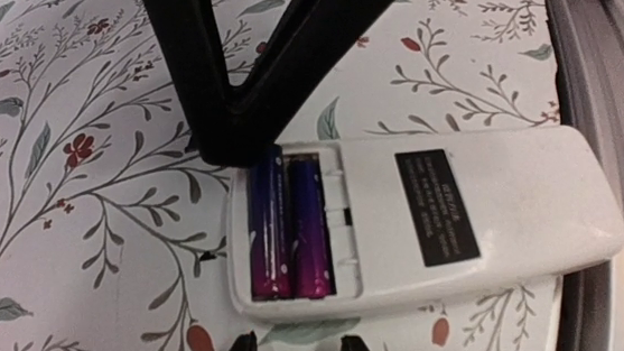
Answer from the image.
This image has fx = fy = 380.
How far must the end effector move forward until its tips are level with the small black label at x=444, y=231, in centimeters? 1.9 centimeters or so.
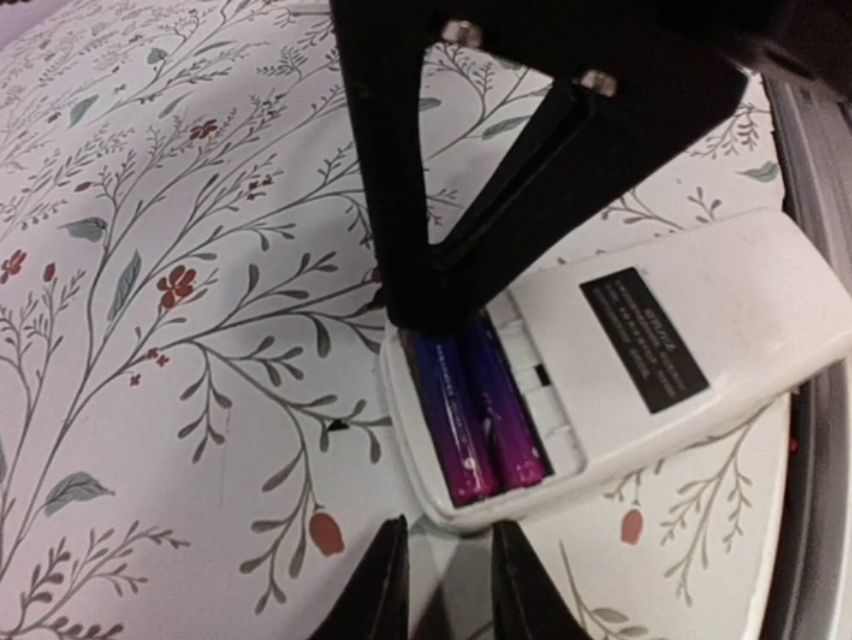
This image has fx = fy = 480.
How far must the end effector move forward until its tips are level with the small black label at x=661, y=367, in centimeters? 2.3 centimeters or so.
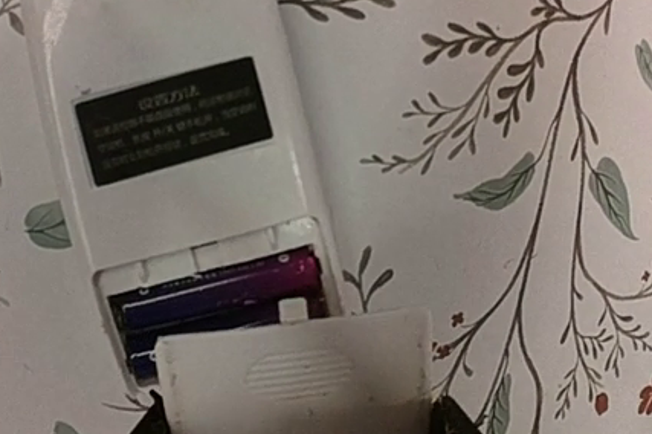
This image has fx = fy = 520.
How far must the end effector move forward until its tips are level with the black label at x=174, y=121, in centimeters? 3.1 centimeters or so.
